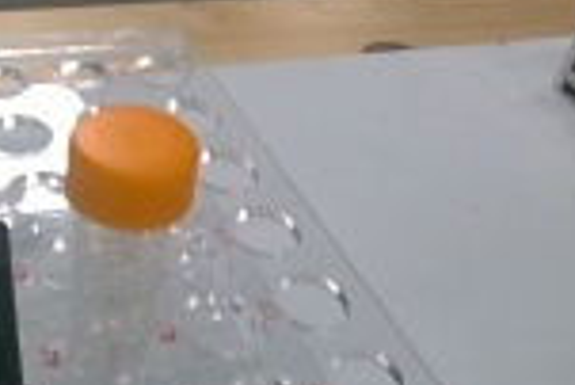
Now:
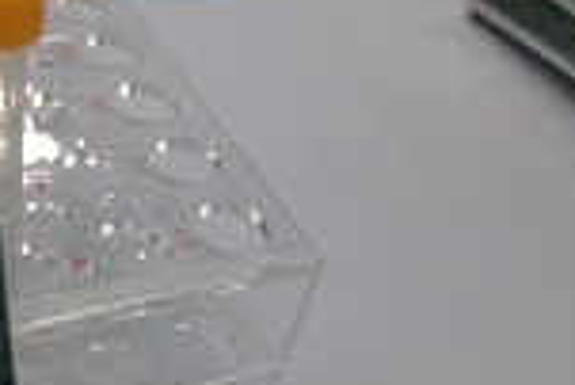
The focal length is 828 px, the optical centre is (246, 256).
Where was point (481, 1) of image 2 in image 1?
[574, 73]
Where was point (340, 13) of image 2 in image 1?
[429, 85]
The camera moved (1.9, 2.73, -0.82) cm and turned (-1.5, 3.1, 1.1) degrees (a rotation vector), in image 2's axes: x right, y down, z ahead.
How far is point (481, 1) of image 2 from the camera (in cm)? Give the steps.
Same point in image 1: (574, 73)
Lens distortion: small
With the camera's turn undone = (574, 73) rotated by (1.5, -3.1, -1.1) degrees = (521, 48)
Shift in y = 48 − 1 = 47 px
Pixels from centre = 48 − 256 = -208 px
Depth = (focal length × move down − pixels from centre × move ahead) ÷ shift = (828 × 2.73 − (-208) × (-0.82)) ÷ 47 = (2260.44 − 170.56) ÷ 47 = 2089.88 ÷ 47 = 44.5 cm
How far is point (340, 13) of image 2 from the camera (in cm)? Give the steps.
Same point in image 1: (429, 85)
Lens distortion: small
With the camera's turn undone = (429, 85) rotated by (1.5, -3.1, -1.1) degrees = (380, 61)
Shift in y = 61 − 13 = 48 px
Pixels from centre = 61 − 256 = -195 px
Depth = (focal length × move down − pixels from centre × move ahead) ÷ shift = (828 × 2.73 − (-195) × (-0.82)) ÷ 48 = (2260.44 − 159.9) ÷ 48 = 2100.54 ÷ 48 = 43.8 cm
